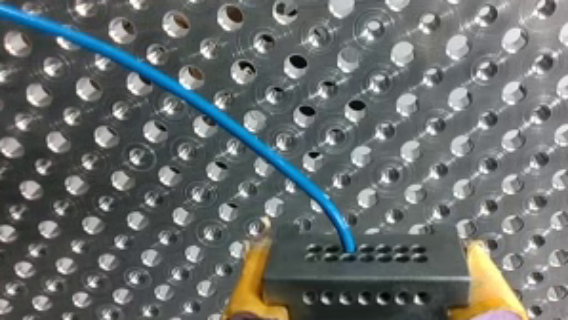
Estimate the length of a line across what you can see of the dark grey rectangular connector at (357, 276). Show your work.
Actual size ≈ 4.1 cm
Endpoints: (265, 276), (469, 276)
Size in pixels = 469 - 265 = 204 px
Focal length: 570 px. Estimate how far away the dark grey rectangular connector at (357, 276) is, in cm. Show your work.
Depth = focal length * actual size / size in pixels = 570 * 4.1 / 204 = 11.5 cm
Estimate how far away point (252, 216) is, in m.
0.248
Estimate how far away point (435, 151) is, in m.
0.232
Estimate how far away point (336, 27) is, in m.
0.208
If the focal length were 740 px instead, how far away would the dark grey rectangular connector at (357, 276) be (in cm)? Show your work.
Depth = focal length * actual size / size in pixels = 740 * 4.1 / 204 = 14.9 cm
